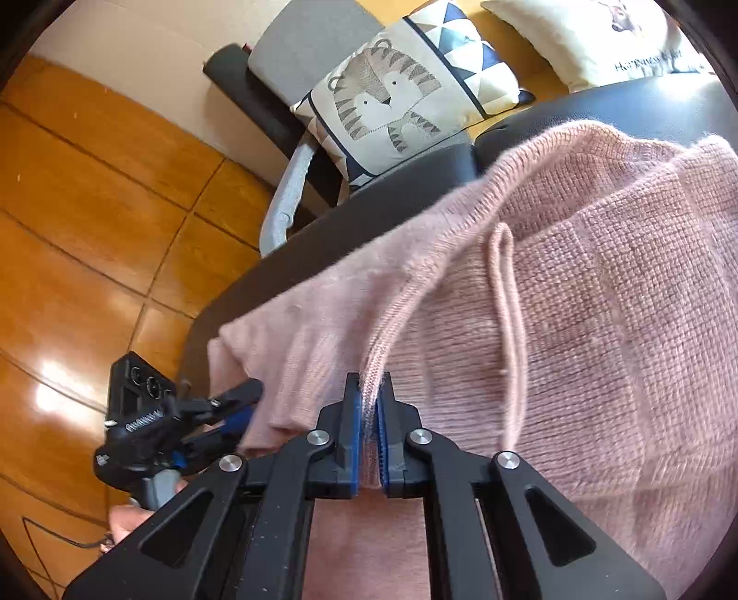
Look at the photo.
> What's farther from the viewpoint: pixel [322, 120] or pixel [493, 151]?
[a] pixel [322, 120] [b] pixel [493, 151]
a
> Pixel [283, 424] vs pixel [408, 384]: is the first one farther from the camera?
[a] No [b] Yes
b
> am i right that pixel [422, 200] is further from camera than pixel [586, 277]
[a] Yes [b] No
a
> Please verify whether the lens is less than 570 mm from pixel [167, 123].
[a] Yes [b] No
b
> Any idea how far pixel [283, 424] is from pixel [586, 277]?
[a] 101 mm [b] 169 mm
b
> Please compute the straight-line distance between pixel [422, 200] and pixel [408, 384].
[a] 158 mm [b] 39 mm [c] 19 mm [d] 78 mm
a
